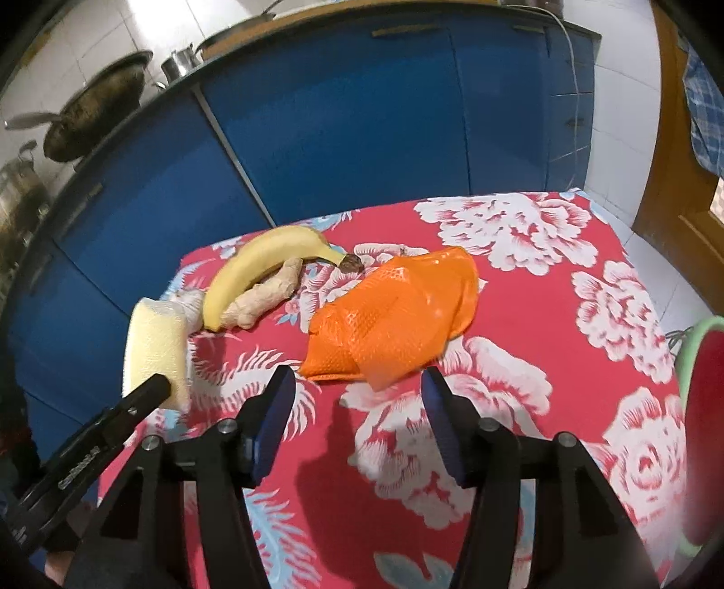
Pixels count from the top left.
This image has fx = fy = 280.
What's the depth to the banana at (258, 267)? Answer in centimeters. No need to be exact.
26

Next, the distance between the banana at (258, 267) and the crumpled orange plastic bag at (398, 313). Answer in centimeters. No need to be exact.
16

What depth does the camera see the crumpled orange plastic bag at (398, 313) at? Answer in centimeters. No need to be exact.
17

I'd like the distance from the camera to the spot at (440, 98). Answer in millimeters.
434

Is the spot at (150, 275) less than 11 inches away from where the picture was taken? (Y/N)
N

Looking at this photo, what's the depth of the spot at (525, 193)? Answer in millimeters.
245

